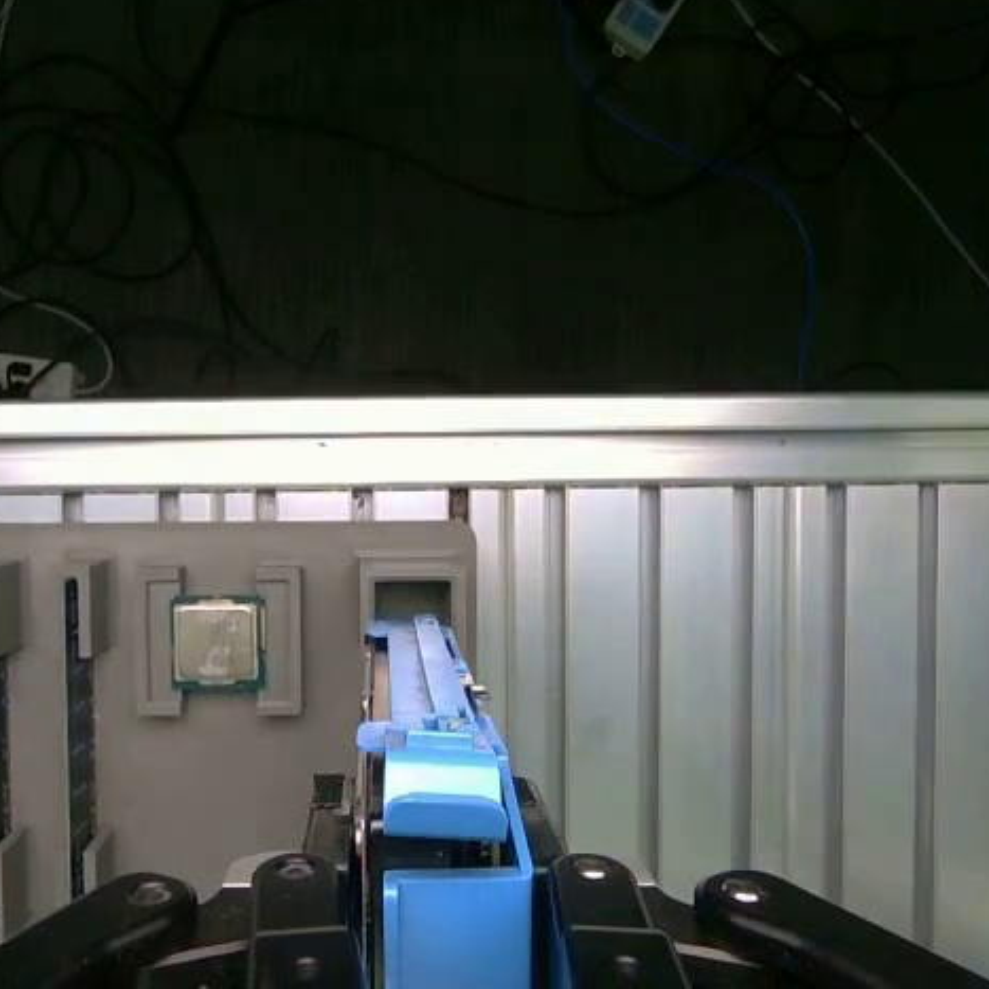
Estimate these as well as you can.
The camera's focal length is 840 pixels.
Operator: How wide is the processor chip from the gripper's point of view? Report lengths in cm.
Robot: Roughly 3.4 centimetres.
Operator: the depth at the processor chip? Report lengths in cm.
Robot: I'd estimate 32.8 centimetres.
